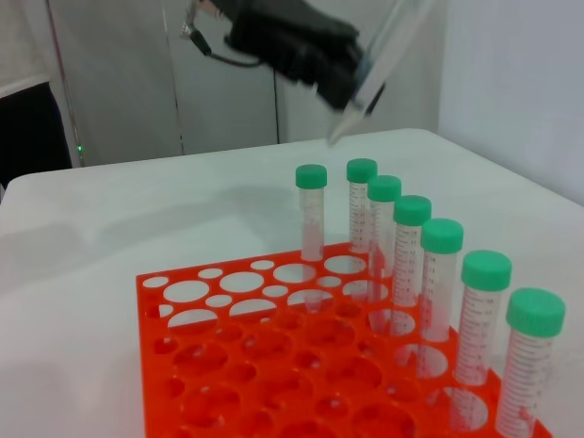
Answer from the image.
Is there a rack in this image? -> yes
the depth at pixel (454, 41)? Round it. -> 0.84 metres
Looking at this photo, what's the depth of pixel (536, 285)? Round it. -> 0.48 metres
